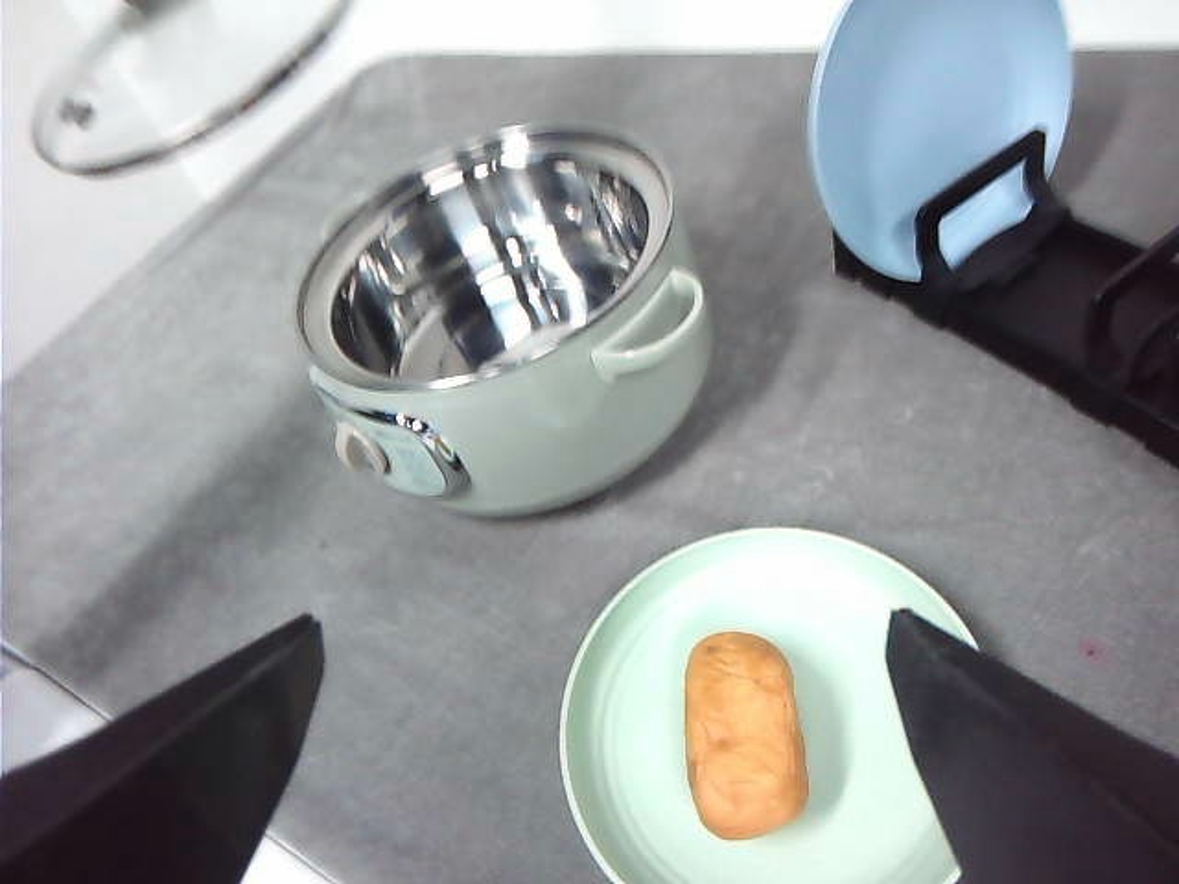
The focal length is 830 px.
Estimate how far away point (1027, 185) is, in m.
0.541
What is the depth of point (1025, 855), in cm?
9.1
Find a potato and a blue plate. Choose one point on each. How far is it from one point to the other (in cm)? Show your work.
Potato: pixel (747, 763), depth ≈ 34.9 cm
Blue plate: pixel (927, 87), depth ≈ 52.1 cm
Gap across the image ≈ 38.1 cm
Depth gap = 52.1 − 34.9 = 17.2 cm
Straight-line distance = √(gap across the image² + depth gap²) = √(38.1² + 17.2²) = 41.8 cm
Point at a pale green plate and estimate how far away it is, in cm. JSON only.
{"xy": [813, 590], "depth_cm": 43.6}
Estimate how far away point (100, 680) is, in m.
0.542
